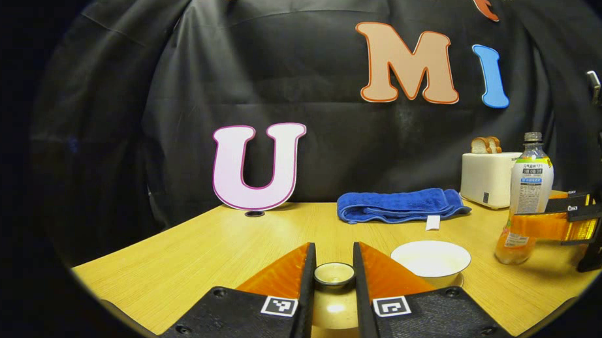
* **the point at 506,128 camera range (millimetres):** 487
* **the point at 344,107 / the point at 236,145 distance (millimetres):** 342
* **range to the point at 254,114 (millimetres):** 610
* **true distance the point at 207,151 to the point at 226,248 (millimetres):** 390
* **estimated 3D distance, the point at 506,128 to the point at 508,147 (millimetres):** 86
* **farther object (the point at 508,147 | the point at 226,248):** point at 508,147
* **camera depth of the point at 236,145 (millimetres):** 590
